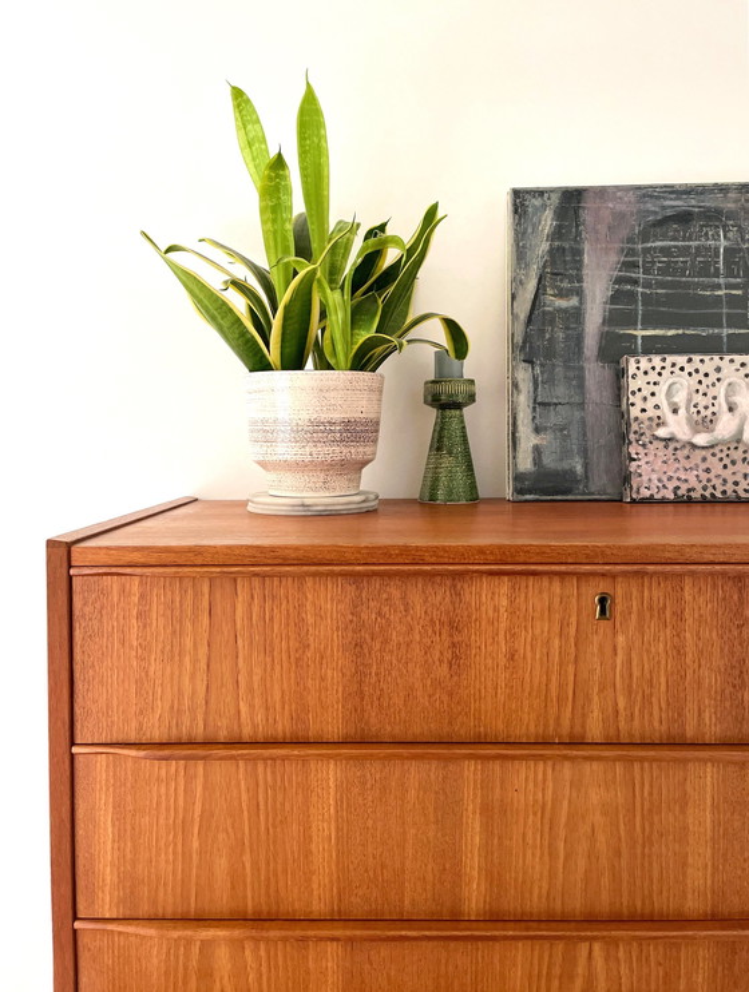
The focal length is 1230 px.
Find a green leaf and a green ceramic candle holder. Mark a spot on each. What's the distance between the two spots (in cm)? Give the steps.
Green leaf: at (313, 167), depth ≈ 139.5 cm
Green ceramic candle holder: at (450, 441), depth ≈ 149.4 cm
Offset across the image ≈ 34.6 cm
Depth offset = 149.4 − 139.5 = 9.9 cm
Total distance = √(offset across the image² + depth offset²) = √(34.6² + 9.9²) = 36.0 cm
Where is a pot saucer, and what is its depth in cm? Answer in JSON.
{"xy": [313, 504], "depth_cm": 136.9}
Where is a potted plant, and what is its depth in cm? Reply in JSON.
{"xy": [312, 321], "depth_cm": 137.7}
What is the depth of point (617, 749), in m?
1.181
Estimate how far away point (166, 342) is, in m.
1.584
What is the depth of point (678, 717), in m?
1.182
